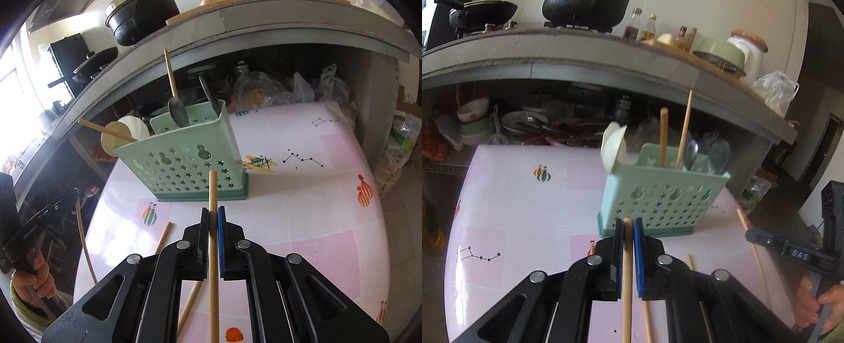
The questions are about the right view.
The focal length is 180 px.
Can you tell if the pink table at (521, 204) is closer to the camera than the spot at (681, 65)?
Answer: yes
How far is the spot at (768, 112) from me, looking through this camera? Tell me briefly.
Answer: It's roughly 0.457 m from the lens.
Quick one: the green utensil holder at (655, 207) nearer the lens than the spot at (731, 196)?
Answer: yes
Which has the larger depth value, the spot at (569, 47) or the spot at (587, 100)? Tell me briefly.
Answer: The spot at (587, 100) is deeper.
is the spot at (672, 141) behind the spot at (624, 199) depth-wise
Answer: yes
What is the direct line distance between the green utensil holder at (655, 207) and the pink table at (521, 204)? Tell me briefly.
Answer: Roughly 0.227 m.
